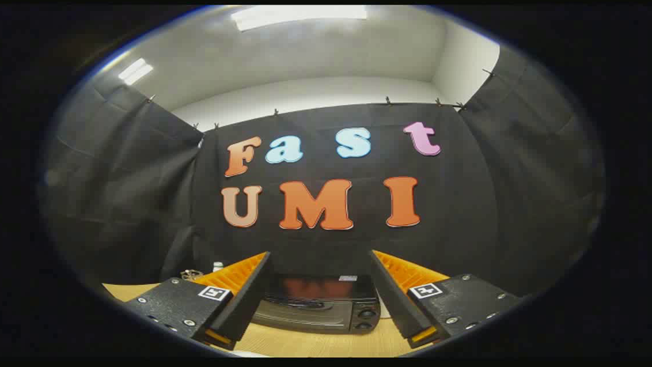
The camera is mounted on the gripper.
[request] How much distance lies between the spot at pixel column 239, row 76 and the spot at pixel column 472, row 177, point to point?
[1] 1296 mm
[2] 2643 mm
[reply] 2
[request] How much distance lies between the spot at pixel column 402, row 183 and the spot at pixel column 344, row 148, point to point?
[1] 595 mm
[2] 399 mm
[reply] 2
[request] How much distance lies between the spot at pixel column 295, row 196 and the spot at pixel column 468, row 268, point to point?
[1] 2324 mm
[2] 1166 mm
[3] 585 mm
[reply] 2
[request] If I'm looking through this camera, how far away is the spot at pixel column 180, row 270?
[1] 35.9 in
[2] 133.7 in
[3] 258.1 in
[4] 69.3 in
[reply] 1
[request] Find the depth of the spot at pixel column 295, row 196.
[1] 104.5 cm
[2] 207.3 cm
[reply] 1
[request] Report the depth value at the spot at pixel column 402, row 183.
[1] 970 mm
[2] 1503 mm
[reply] 1
